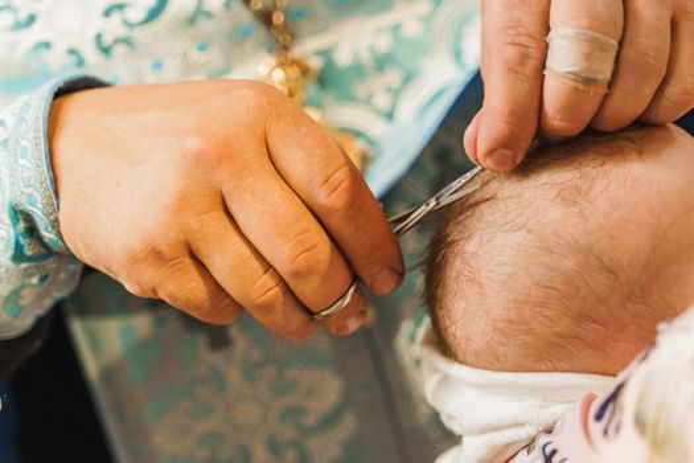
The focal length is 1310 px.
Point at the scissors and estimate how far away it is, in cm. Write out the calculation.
Position in the image: (410, 222)
Edge pixels: (315, 319), (480, 167)
Span in the image = sqrt((480 - 315)^2 + (319 - 167)^2) = 224 px
True span ≈ 9.2 cm
Depth = focal length * true span / span in the image = 1310 * 9.2 / 224 = 53.8 cm
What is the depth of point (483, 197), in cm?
53.8
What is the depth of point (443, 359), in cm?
56.0
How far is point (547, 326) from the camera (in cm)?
51.7
